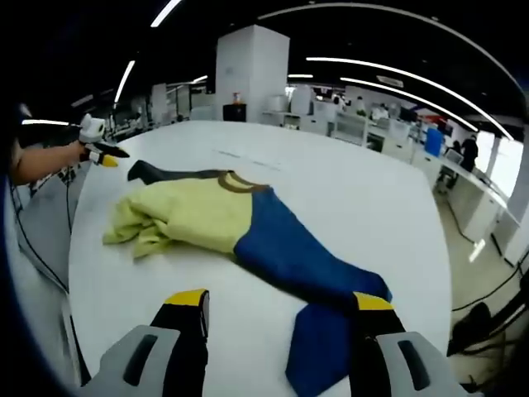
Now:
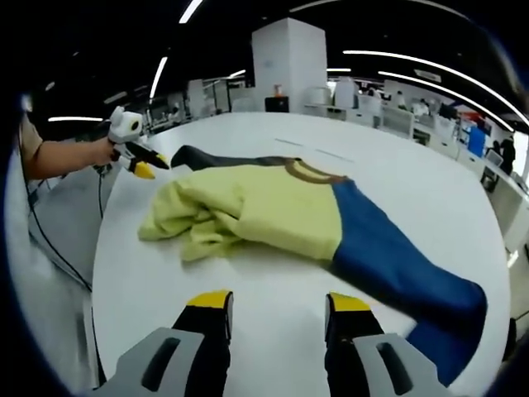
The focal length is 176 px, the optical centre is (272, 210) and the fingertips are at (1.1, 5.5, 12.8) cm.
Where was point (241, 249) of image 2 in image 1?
[174, 247]
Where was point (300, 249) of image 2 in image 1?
[211, 245]
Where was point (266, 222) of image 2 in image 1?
[188, 226]
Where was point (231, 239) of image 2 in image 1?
[166, 239]
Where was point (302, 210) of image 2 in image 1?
[218, 216]
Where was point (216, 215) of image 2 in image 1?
[155, 222]
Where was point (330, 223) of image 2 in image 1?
[239, 225]
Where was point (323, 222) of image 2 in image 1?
[234, 225]
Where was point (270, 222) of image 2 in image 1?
[191, 225]
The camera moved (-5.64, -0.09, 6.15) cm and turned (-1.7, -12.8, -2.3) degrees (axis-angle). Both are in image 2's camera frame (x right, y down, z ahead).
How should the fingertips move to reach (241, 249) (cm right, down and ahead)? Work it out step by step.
In image 1: (174, 247)
Lens distortion: too large to triangulate
Estimated depth ≈ 18.5 cm
Right of the camera = (x − centre x) × depth / focal length = (241 − 272) × 18.5 / 176 = -3.3 cm
Down from the camera = (y − centre y) × depth / focal length = (249 − 210) × 18.5 / 176 = 4.1 cm
Offset = (right, down, depth) − fingertips = (-3.3, 4.1, 18.5) − (1.1, 5.5, 12.8) = (-4.4, -1.4, 5.7) cm
Between the fingers? no
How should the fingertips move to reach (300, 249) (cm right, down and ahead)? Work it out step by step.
In image 1: (211, 245)
Lens distortion: too large to triangulate
Estimated depth ≈ 16.2 cm
Right of the camera ≈ 2.7 cm
Down from the camera ≈ 3.7 cm
Offset = (right, down, depth) − fingertips = (2.7, 3.7, 16.2) − (1.1, 5.5, 12.8) = (1.6, -1.8, 3.4) cm
Between the fingers? no
